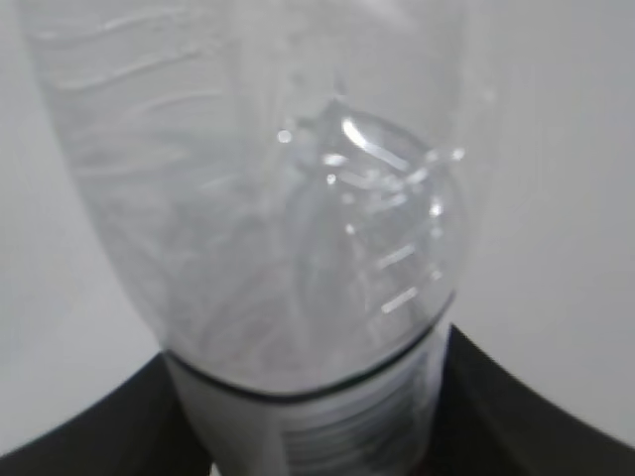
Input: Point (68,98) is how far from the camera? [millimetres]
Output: The depth is 323 mm.
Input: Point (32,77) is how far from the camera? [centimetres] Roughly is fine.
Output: Approximately 32 cm.
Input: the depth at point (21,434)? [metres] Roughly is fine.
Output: The depth is 0.29 m.
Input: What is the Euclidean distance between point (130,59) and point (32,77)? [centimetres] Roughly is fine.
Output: It comes to 6 cm.
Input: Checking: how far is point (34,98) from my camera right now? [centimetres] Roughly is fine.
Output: 32 cm, roughly.
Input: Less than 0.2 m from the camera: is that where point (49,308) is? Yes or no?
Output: No.
